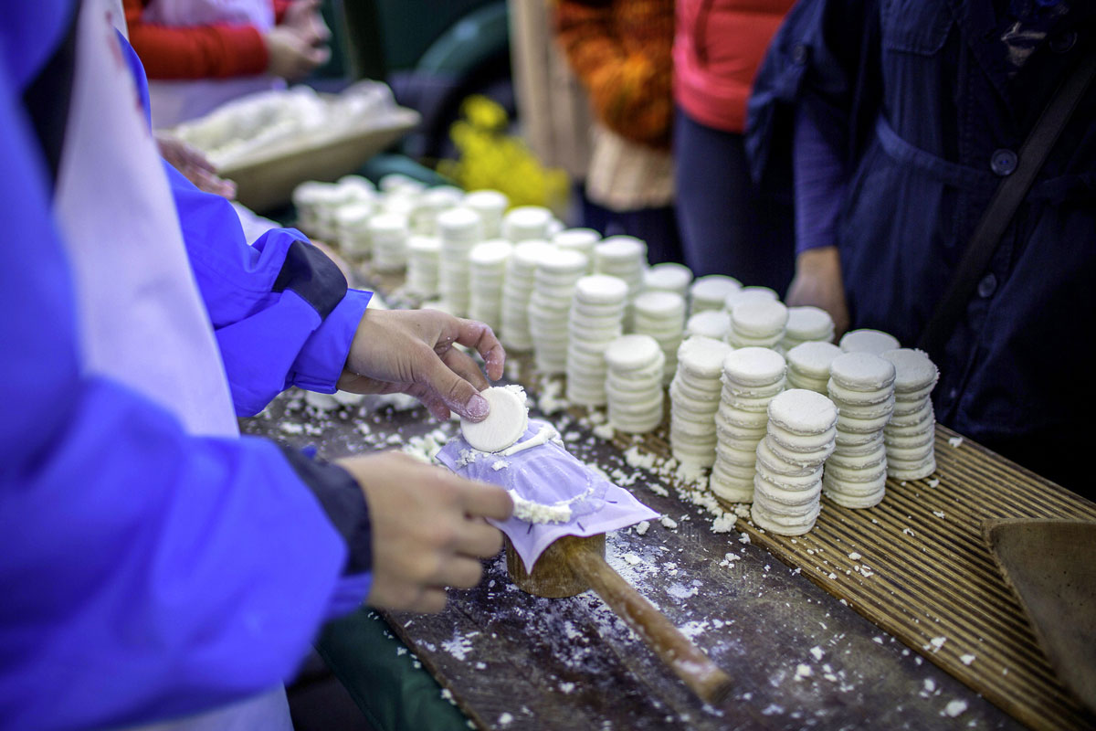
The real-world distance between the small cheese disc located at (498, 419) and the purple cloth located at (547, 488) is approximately 0.073 meters.
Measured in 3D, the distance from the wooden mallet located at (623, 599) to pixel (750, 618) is 0.120 meters.
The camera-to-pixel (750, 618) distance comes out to 0.694 meters.
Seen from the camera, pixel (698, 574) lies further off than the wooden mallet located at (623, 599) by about 0.104 meters.
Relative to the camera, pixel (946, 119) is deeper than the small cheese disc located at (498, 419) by 0.134 meters.
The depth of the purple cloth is 0.693 meters.
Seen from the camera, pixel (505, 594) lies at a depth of 0.713 meters.
